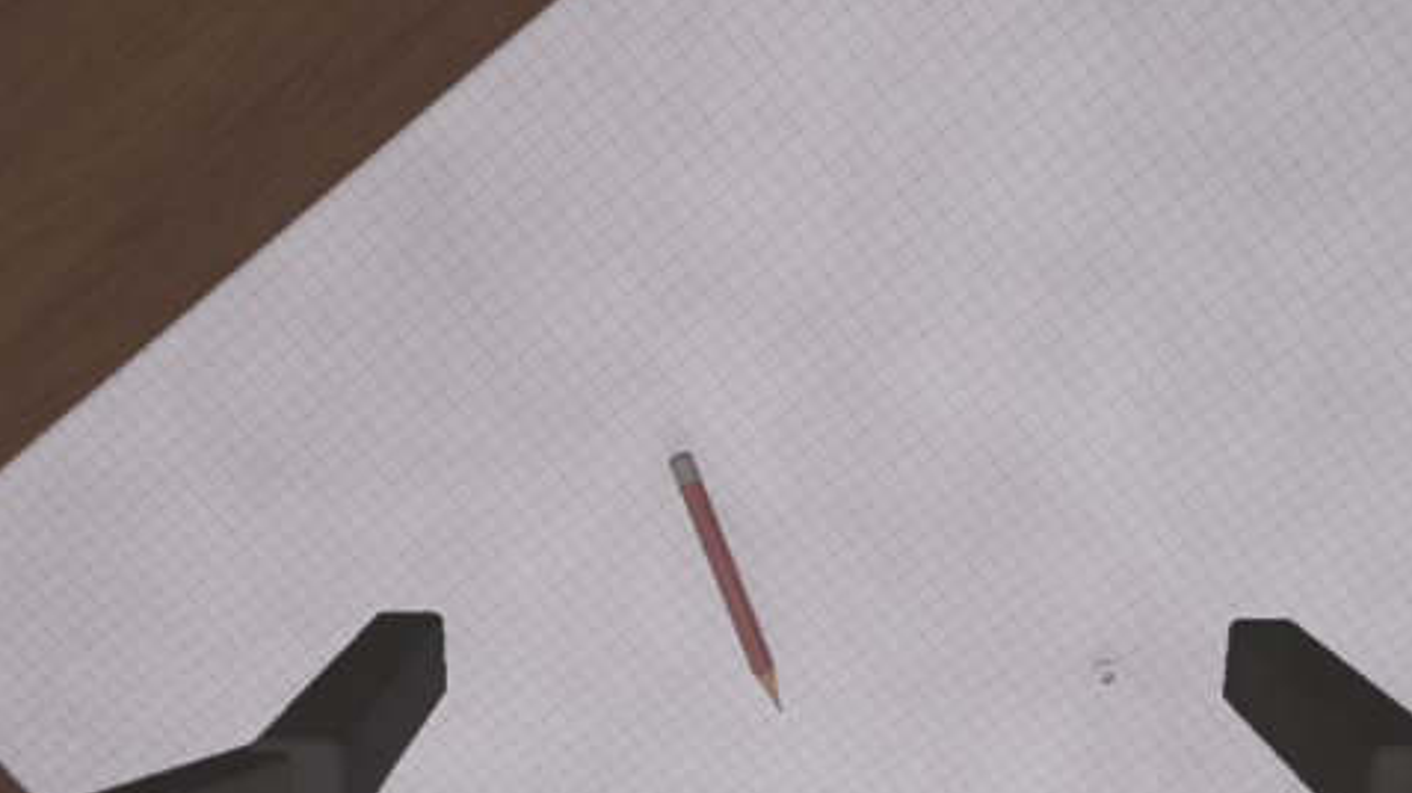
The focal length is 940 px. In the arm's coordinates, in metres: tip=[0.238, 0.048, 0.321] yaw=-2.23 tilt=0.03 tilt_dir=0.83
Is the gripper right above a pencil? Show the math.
Pencil: at (726, 572)
Going straight down, the gripper lands at: (811, 368)
Error right in the picture ≈ -0.032 m
Error up in the picture ≈ -0.080 m
Picture right, in the arm's axes = (cos(yaw), sin(yaw)) = (cos(-2.23), sin(-2.23)) = (-0.612, -0.790)
Picture up, in the arm's axes = (-sin(yaw), cos(yaw)) = (0.790, -0.612)
Move = error right * picture right + error up * picture up = -0.032 * (-0.612, -0.790) + (-0.080) * (0.790, -0.612) = (-0.044, 0.074) m
Goal = tip + move = (0.238, 0.048) + (-0.044, 0.074) = (0.194, 0.122) m
Length of the move = sqrt((-0.044)^2 + 0.074^2) = 0.086 m
Lined up (within 0.02 m)? 0.086 >= 0.02, so no
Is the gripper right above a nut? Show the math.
Nut: at (1105, 682)
Going straight down, the gripper lands at: (811, 368)
Error right in the picture ≈ 0.123 m
Error up in the picture ≈ -0.126 m
Picture right, in the arm's axes = (cos(yaw), sin(yaw)) = (cos(-2.23), sin(-2.23)) = (-0.612, -0.790)
Picture up, in the arm's axes = (-sin(yaw), cos(yaw)) = (0.790, -0.612)
Move = error right * picture right + error up * picture up = 0.123 * (-0.612, -0.790) + (-0.126) * (0.790, -0.612) = (-0.175, -0.020) m
Goal = tip + move = (0.238, 0.048) + (-0.175, -0.020) = (0.063, 0.028) m
Length of the move = sqrt((-0.175)^2 + (-0.020)^2) = 0.176 m
Lined up (within 0.02 m)? 0.176 >= 0.02, so no
